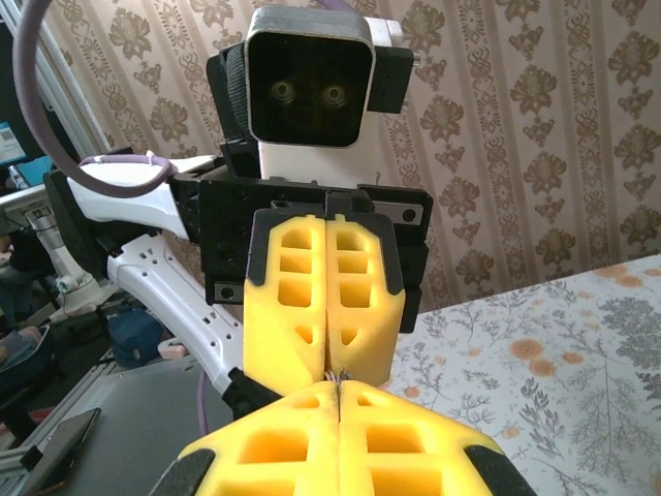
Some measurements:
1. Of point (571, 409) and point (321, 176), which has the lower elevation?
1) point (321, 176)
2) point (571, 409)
2) point (571, 409)
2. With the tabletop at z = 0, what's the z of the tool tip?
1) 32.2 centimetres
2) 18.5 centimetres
1) 32.2 centimetres
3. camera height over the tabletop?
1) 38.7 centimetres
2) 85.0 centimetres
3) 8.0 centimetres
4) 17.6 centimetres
1) 38.7 centimetres
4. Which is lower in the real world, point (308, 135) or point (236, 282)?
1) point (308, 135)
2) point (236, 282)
2) point (236, 282)
